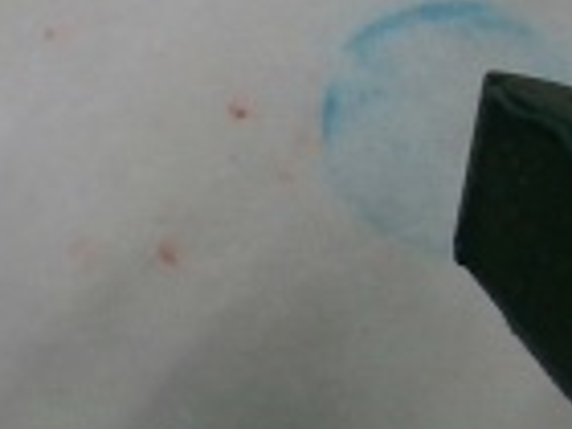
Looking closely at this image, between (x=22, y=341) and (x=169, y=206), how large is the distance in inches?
1.29

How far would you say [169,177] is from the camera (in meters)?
0.150

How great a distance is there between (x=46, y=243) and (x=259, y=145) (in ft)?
0.130

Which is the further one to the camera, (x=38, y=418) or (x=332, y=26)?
(x=332, y=26)

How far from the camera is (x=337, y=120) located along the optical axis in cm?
15.4

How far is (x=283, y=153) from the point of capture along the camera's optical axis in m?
0.152

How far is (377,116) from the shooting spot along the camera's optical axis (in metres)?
0.154

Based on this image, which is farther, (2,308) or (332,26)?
(332,26)

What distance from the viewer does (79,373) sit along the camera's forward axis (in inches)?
5.33

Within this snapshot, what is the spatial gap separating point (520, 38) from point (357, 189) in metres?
0.040

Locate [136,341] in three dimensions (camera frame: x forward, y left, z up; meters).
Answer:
(0.138, 0.023, -0.020)

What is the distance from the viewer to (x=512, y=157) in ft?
0.349

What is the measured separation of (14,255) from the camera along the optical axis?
0.475ft

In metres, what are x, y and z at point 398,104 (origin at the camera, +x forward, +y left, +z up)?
(0.155, -0.018, 0.019)

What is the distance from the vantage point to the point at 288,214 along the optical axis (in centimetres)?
14.7

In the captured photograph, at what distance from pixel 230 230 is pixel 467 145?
0.041 meters

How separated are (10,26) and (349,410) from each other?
97 mm

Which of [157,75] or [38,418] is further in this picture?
[157,75]

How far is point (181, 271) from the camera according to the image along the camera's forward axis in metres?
0.143

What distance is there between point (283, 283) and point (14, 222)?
47mm

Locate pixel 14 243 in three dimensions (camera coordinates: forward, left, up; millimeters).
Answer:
(146, 46, -5)
